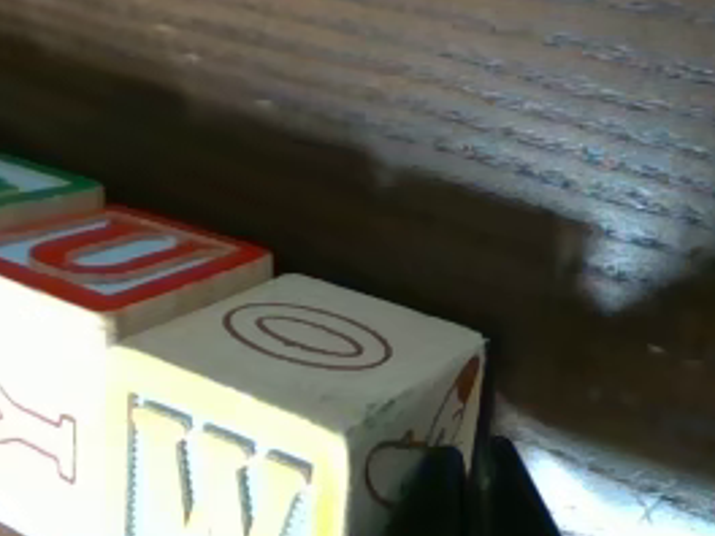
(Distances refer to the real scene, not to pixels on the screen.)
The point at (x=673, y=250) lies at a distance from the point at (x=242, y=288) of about 5.2cm.
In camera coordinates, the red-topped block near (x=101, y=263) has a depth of 10.9cm.
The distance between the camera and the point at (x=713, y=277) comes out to 9.1cm.
